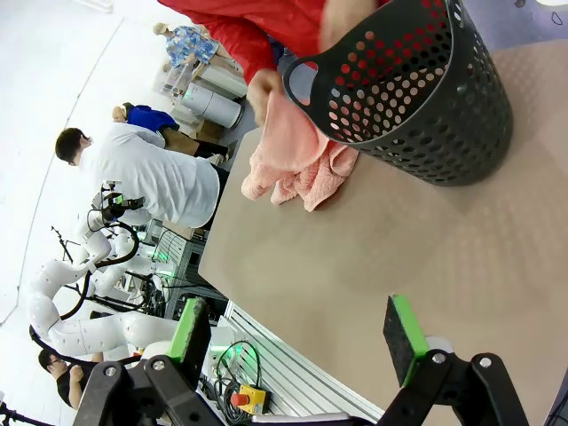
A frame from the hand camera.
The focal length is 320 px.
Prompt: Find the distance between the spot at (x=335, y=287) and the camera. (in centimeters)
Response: 57.6 centimeters

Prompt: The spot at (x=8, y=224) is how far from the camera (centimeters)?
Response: 272.6 centimeters

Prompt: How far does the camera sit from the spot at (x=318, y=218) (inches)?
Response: 27.0 inches

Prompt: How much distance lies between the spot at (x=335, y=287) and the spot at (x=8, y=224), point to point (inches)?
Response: 155.2 inches

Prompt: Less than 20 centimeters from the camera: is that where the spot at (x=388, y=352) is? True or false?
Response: false

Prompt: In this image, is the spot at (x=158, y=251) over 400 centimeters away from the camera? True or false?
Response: false

